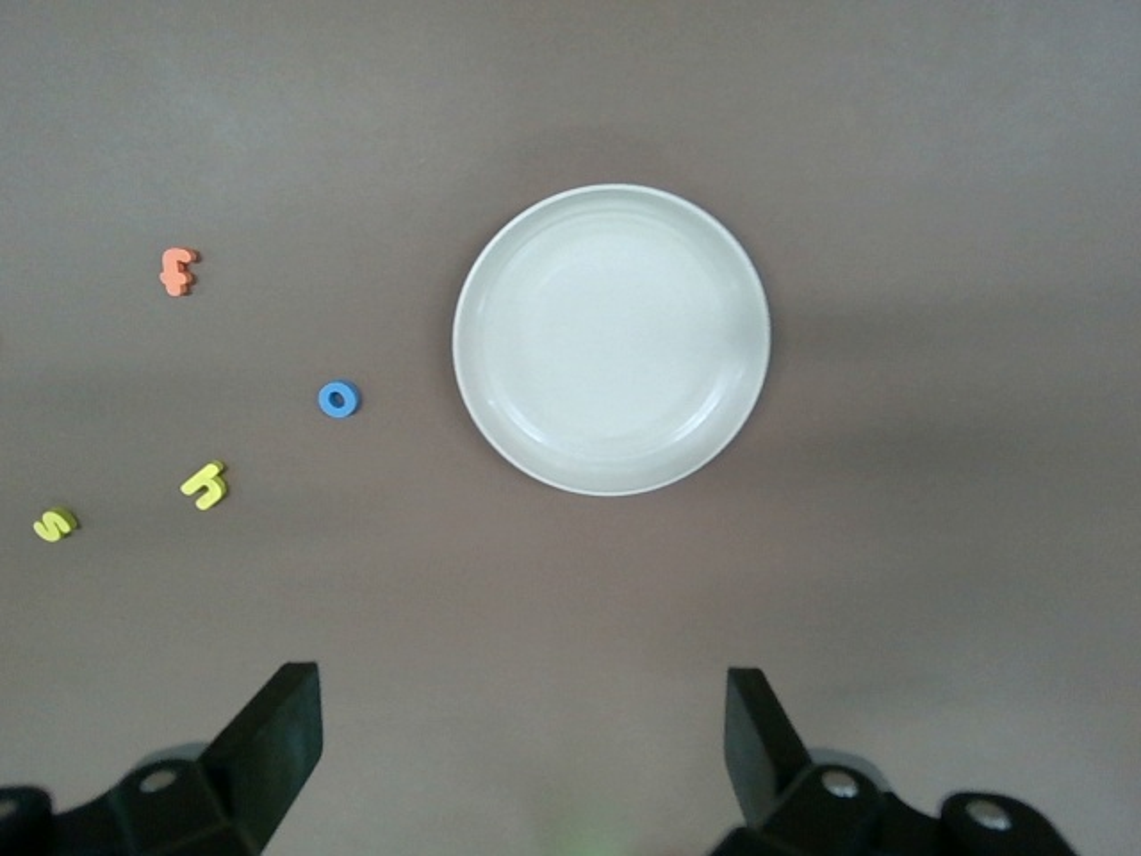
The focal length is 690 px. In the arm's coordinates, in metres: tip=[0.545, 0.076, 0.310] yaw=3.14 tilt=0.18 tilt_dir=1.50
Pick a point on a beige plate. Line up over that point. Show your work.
Beige plate: at (612, 339)
Spot straight below the gripper: (559, 385)
Error right in the image ≈ 0.035 m
Error up in the image ≈ 0.030 m
Image right, in the arm's axes = (cos(yaw), sin(yaw)) = (cos(3.14), sin(3.14)) = (-1.000, 0.002)
Image up, in the arm's axes = (-sin(yaw), cos(yaw)) = (-0.002, -1.000)
Move = error right * image right + error up * image up = 0.035 * (-1.000, 0.002) + 0.030 * (-0.002, -1.000) = (-0.035, -0.030) m
New position = tip + move = (0.545, 0.076) + (-0.035, -0.030) = (0.510, 0.046) m
Length of the move = sqrt((-0.035)^2 + (-0.030)^2) = 0.046 m
Already lined up (within 0.02 m)? 0.046 >= 0.02, so no
